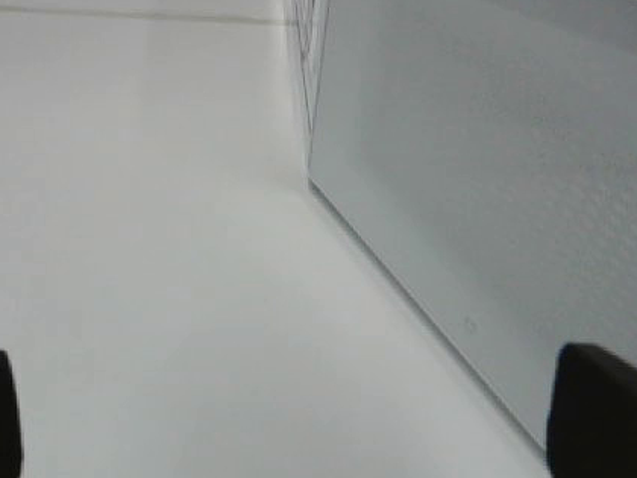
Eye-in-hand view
Depth to the point at (348,261), please. Give it in cm. A rough figure will do. -> 51cm
checking depth order, the point at (150,210) or the point at (135,363) nearer the camera? -> the point at (135,363)
I want to know how far the point at (302,99) is from the camera. Give it in cm. A rough figure will do. -> 63cm
depth of the point at (35,360)
Give it in cm. A rough figure will do. -> 43cm
